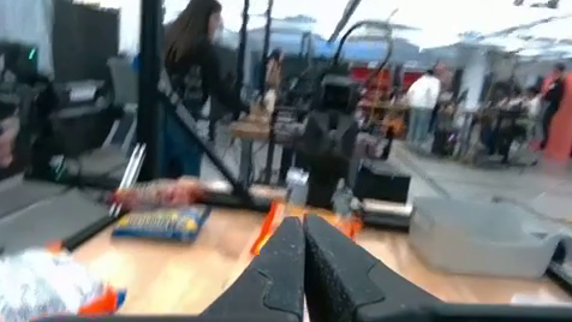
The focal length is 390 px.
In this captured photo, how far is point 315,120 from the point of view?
0.575m

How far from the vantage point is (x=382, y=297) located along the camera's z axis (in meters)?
0.063

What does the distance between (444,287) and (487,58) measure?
5628mm

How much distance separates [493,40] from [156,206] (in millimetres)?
5765

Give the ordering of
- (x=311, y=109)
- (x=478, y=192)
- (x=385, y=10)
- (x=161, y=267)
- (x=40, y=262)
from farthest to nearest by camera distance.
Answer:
(x=385, y=10), (x=478, y=192), (x=311, y=109), (x=161, y=267), (x=40, y=262)

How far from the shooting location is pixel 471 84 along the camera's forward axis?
5.486m

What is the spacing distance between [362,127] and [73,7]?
341.7cm

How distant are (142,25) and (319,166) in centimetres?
42.4

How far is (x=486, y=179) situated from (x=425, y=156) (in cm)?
96.4

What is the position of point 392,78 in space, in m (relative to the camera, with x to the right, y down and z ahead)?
(1.464, -1.140, 5.563)

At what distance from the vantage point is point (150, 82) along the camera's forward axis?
2.434 feet

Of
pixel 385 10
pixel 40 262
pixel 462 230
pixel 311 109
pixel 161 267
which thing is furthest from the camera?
pixel 385 10

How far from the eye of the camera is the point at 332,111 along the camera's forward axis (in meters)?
0.612

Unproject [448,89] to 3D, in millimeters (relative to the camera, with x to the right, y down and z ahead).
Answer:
(2221, -977, 5533)

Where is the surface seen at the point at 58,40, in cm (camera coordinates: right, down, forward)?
(-184.4, -97.9, 304.3)

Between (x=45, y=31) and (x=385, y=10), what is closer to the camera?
(x=45, y=31)

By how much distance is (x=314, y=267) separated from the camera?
8.4 cm

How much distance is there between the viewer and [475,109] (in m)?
5.546

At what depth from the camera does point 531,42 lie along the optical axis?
17.246 feet

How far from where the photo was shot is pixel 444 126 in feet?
18.537

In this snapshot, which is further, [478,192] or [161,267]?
[478,192]

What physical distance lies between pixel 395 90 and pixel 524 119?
1734 millimetres

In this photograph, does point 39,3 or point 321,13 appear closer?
point 39,3
